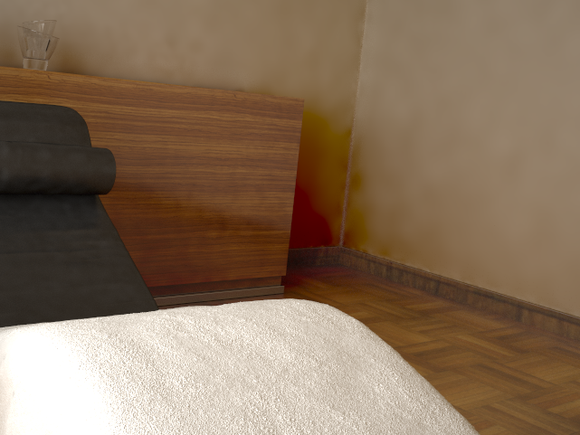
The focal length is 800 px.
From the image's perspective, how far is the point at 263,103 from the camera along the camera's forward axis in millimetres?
3443

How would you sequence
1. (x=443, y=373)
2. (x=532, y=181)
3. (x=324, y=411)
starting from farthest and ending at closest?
1. (x=532, y=181)
2. (x=443, y=373)
3. (x=324, y=411)

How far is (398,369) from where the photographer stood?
1386 mm

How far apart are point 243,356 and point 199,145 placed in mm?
2084

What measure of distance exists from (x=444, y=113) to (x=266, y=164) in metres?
1.04

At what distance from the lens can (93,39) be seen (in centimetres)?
333

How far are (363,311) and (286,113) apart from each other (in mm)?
930

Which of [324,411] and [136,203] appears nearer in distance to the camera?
[324,411]

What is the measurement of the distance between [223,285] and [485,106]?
59.1 inches

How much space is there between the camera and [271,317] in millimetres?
1422

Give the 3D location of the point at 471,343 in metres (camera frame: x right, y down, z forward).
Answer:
(0.72, 0.49, 3.29)

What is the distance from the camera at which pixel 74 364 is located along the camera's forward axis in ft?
3.74

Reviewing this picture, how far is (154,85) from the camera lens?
3069 millimetres

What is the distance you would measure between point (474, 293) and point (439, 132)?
0.80 m

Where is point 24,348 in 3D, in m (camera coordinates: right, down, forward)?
(-0.40, 0.19, 1.22)

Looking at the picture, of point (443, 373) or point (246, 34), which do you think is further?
point (246, 34)

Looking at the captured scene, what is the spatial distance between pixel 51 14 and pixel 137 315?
7.15ft

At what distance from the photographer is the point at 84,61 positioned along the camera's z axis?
10.9ft

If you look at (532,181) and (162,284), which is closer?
(162,284)

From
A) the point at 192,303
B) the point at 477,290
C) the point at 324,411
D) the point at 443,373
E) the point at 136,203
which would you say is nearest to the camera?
the point at 324,411

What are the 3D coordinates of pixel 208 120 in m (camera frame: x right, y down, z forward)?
(-0.34, -0.40, 3.27)

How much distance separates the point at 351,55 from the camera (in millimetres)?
4349

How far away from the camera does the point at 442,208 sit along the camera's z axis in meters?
4.02
